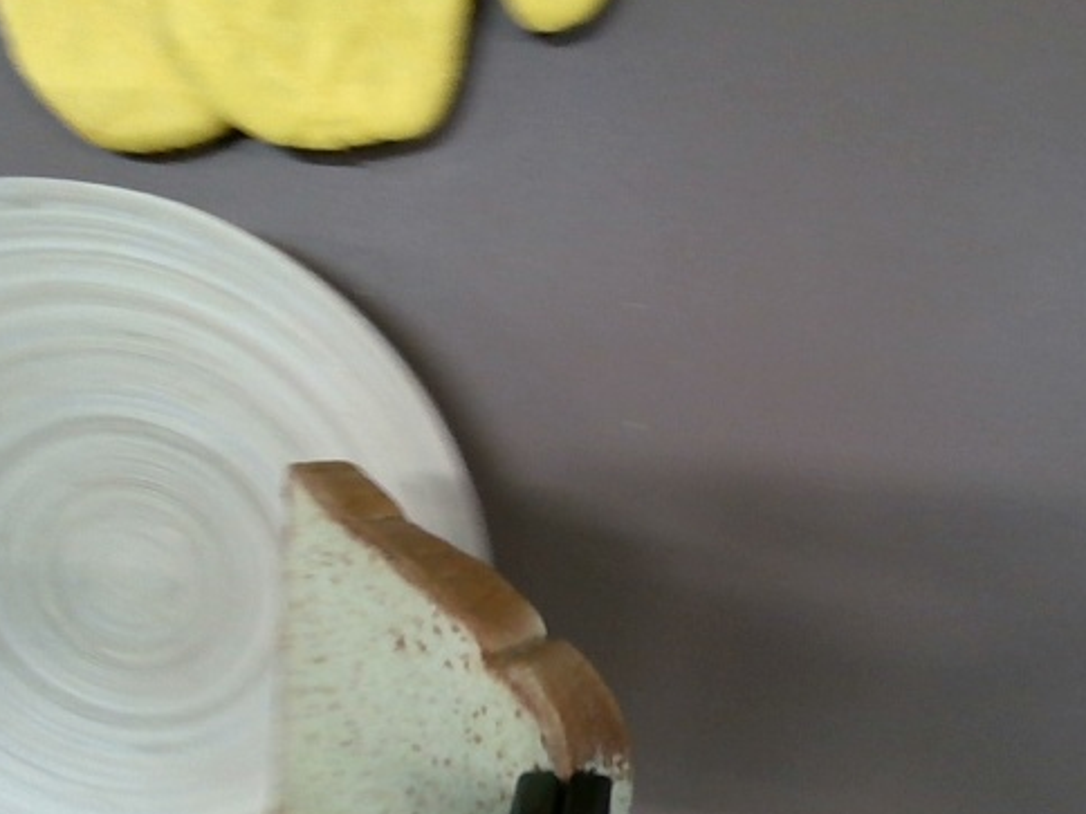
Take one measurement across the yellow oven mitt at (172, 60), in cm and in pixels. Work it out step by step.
Physical span ~ 15.7 cm
Opposite edges: (12, 60), (465, 60)
Span in pixels = 465 - 12 = 453 px
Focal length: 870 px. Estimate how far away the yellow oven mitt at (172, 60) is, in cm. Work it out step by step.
Depth = focal length * physical span / span in pixels = 870 * 15.7 / 453 = 30.2 cm
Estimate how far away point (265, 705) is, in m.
0.34
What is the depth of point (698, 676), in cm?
37.3
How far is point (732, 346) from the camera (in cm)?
34.3
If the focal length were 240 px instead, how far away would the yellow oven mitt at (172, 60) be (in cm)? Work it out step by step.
Depth = focal length * physical span / span in pixels = 240 * 15.7 / 453 = 8.3 cm
